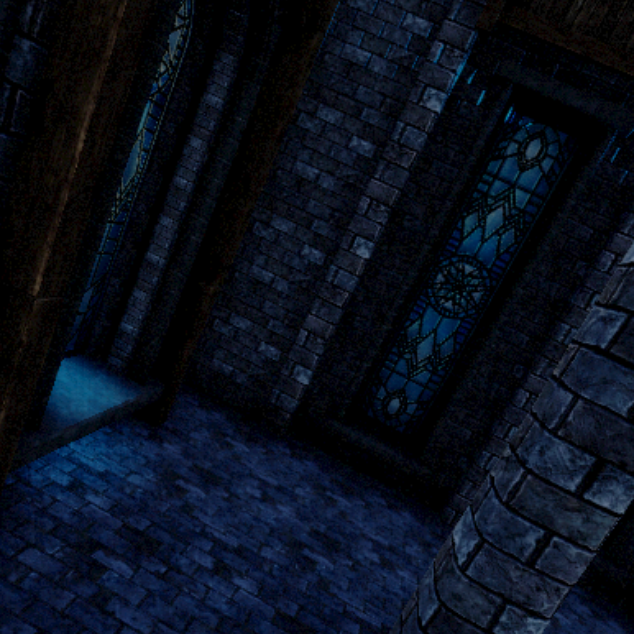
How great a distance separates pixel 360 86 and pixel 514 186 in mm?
2393

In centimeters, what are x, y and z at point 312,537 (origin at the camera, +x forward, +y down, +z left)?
(542, 239, 5)

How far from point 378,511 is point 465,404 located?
1954 mm

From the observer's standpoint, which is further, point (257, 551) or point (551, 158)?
point (551, 158)

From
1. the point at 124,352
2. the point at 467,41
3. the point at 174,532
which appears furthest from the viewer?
the point at 467,41

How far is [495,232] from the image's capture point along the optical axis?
7408 mm

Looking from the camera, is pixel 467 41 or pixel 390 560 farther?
pixel 467 41

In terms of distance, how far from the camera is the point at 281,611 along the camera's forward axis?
162 inches

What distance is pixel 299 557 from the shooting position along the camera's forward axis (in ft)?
16.3

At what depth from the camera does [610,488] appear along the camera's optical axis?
2.35m

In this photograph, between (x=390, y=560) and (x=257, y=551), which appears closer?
(x=257, y=551)

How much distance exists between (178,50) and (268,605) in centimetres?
490

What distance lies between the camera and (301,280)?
7.46 metres

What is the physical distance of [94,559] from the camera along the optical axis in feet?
12.4

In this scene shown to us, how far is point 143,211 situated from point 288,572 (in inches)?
149

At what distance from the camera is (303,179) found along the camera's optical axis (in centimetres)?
737

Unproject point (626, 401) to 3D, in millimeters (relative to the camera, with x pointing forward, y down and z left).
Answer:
(2311, 379, -1337)

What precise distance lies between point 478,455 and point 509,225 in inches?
123

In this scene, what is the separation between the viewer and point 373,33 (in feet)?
23.2

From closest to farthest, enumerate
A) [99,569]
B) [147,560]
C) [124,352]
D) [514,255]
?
[99,569]
[147,560]
[124,352]
[514,255]

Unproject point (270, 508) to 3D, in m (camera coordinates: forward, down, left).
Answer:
(5.60, 2.14, 0.53)

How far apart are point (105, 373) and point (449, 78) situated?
5.36 metres

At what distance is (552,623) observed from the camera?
19.5 ft
